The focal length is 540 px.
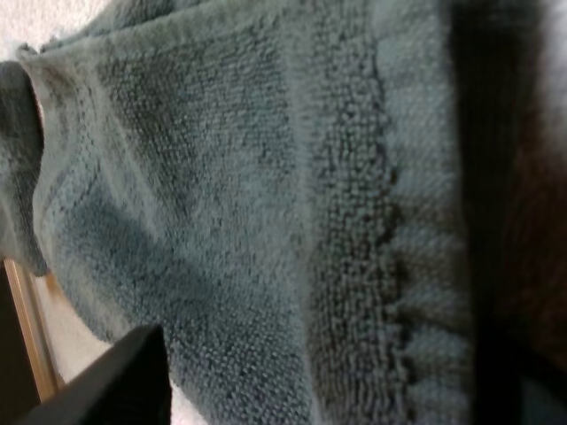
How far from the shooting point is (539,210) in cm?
7.8

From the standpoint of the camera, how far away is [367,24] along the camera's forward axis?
81 millimetres

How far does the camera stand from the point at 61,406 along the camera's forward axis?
6.8 centimetres

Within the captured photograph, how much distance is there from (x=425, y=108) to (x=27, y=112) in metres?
0.33

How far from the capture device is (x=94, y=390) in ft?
0.23

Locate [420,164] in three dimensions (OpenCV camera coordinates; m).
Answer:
(0.019, -0.008, 0.078)

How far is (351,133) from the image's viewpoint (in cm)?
8.6

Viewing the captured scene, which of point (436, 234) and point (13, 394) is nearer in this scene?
point (436, 234)

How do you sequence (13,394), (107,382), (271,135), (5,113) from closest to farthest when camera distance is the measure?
(107,382) < (271,135) < (5,113) < (13,394)

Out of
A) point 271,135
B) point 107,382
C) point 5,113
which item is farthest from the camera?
point 5,113

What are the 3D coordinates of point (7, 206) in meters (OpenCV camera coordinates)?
(-0.180, -0.009, 0.346)

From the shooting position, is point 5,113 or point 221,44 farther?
point 5,113

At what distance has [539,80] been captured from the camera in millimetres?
73

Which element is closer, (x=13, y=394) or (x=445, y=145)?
(x=445, y=145)

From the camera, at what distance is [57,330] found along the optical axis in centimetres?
54.2

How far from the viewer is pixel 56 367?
23.12 inches

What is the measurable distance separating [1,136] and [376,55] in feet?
1.07

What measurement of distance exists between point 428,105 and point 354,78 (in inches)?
0.53

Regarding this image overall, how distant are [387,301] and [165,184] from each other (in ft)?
0.29

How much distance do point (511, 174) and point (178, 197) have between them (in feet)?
0.31

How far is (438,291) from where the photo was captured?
0.267 feet

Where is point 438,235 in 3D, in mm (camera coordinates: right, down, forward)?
(22, 2, 79)
